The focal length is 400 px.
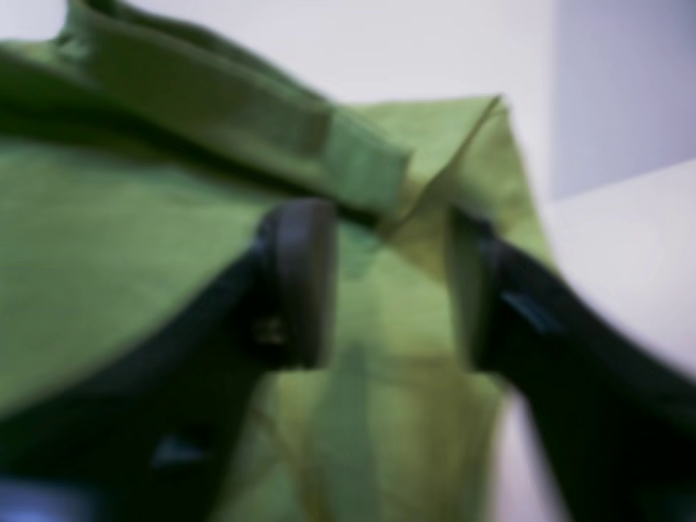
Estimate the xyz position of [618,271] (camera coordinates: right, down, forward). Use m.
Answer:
(0.128, 0.005, 0.175)

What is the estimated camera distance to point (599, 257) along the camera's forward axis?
0.176m

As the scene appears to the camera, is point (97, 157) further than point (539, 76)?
No

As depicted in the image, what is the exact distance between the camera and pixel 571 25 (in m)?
0.221

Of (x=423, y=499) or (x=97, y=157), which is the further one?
(x=97, y=157)

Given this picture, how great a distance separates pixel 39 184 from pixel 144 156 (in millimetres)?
38

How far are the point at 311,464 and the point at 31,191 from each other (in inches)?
5.63

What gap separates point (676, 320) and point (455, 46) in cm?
17.7

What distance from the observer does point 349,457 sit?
5.17 inches

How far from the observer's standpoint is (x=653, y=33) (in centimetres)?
22.4

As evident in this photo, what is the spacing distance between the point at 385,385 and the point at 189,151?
117 mm

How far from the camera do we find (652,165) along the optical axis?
0.635ft

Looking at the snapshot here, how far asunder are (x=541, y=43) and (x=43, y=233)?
0.257 metres

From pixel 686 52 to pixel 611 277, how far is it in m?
0.167

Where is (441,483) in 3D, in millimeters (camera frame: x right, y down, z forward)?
(32, 77, 134)

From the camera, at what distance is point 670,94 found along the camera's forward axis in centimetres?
21.0

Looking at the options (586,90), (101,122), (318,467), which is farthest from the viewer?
(586,90)

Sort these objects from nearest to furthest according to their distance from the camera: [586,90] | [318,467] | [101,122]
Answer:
1. [318,467]
2. [101,122]
3. [586,90]

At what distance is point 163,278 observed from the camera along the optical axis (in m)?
0.152

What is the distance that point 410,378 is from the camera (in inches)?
5.51

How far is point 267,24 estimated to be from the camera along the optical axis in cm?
20.7

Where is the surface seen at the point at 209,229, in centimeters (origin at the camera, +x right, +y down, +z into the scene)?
(-5.2, -1.2, 15.6)

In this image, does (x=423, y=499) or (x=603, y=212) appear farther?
(x=603, y=212)
